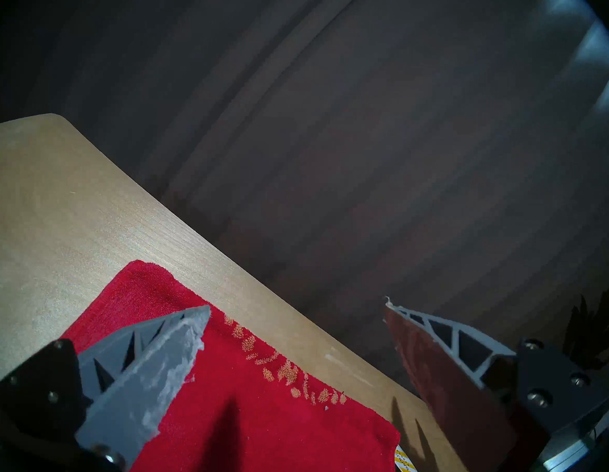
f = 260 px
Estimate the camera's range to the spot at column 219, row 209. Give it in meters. 0.873
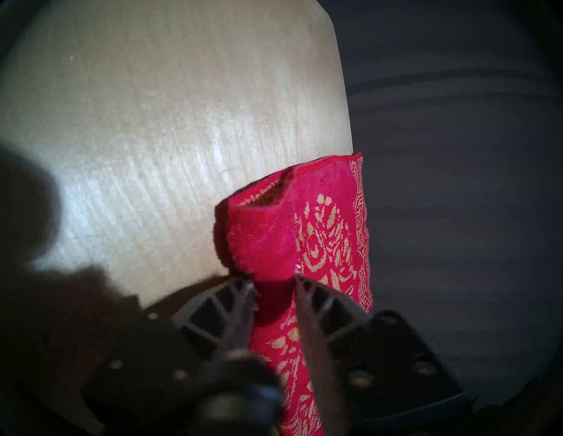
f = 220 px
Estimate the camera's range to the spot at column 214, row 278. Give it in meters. 0.102
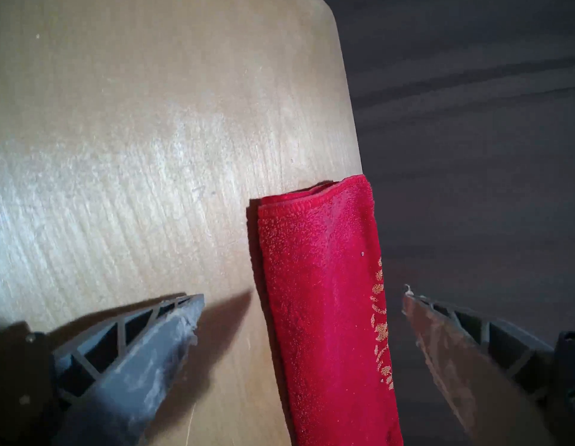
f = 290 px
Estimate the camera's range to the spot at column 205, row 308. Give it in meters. 0.139
